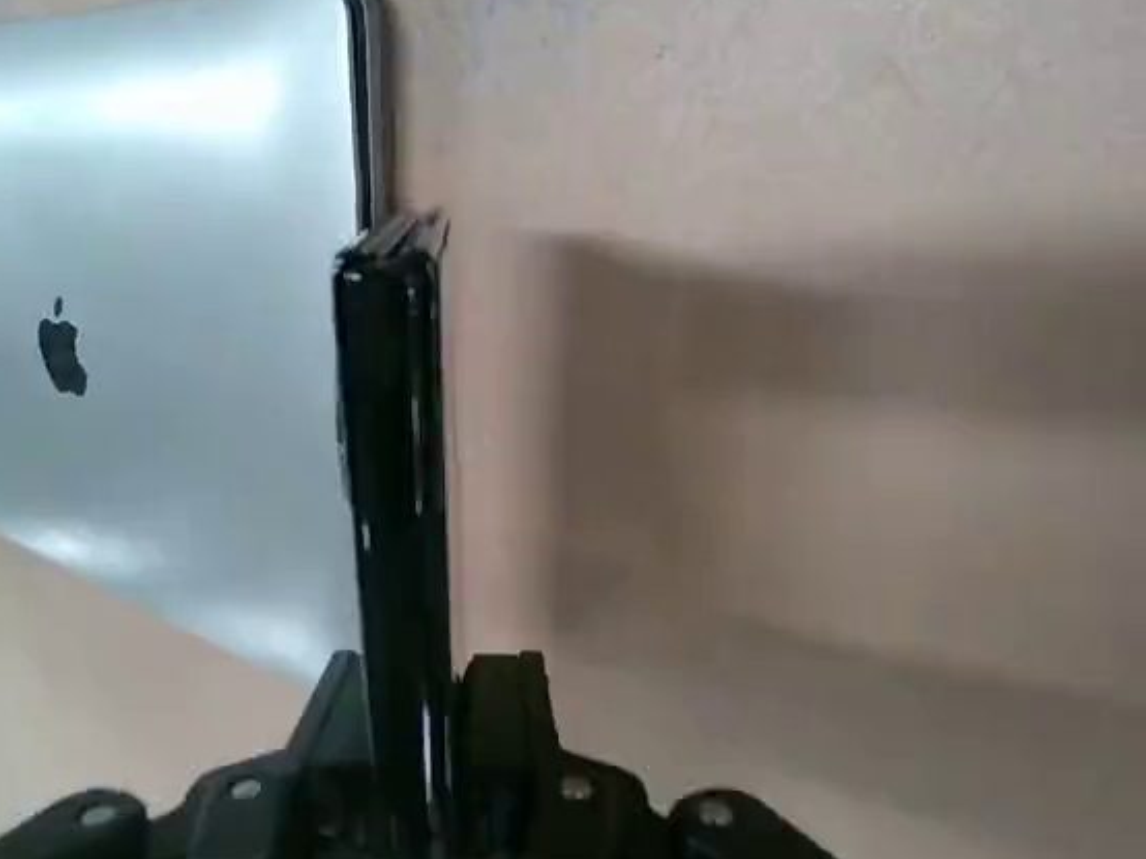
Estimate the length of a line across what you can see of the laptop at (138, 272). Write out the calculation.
Real size ≈ 20.9 cm
Opposite edges: (101, 11), (190, 630)
Apparent size = sqrt((190 - 101)^2 + (630 - 11)^2) = 625 px
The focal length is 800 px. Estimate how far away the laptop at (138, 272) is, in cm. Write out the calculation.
Distance from the camera = focal length * real size / apparent size = 800 * 20.9 / 625 = 26.8 cm
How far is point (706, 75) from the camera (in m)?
0.15
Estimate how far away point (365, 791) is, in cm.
11.3
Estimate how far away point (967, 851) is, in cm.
16.7
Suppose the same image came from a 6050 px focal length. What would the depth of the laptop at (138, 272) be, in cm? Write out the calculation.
Distance from the camera = focal length * real size / apparent size = 6050 * 20.9 / 625 = 202.3 cm
